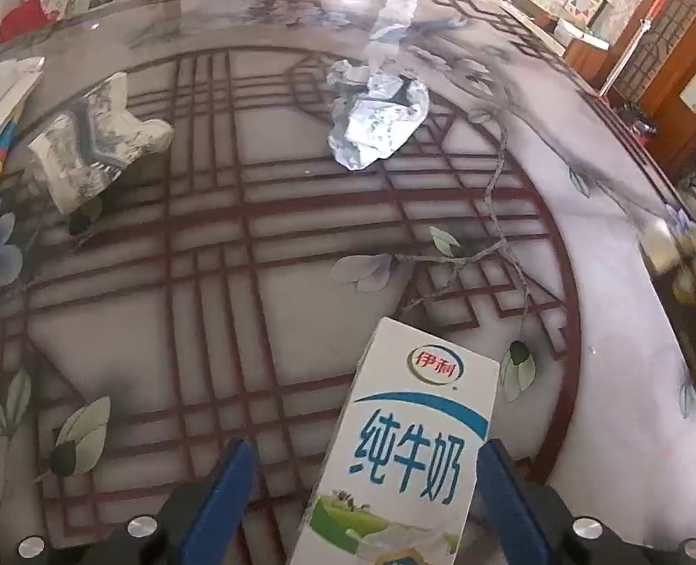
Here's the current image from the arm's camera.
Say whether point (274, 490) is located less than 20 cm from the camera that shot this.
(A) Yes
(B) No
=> (A) Yes
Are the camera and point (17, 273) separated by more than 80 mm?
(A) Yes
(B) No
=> (A) Yes
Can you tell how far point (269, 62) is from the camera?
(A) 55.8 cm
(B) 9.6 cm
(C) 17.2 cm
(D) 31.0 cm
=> (D) 31.0 cm
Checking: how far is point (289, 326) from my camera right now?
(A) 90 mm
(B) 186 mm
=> (B) 186 mm
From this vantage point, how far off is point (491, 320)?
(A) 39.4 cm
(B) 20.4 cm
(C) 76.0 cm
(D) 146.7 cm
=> (B) 20.4 cm
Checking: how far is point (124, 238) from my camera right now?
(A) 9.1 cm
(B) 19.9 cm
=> (B) 19.9 cm
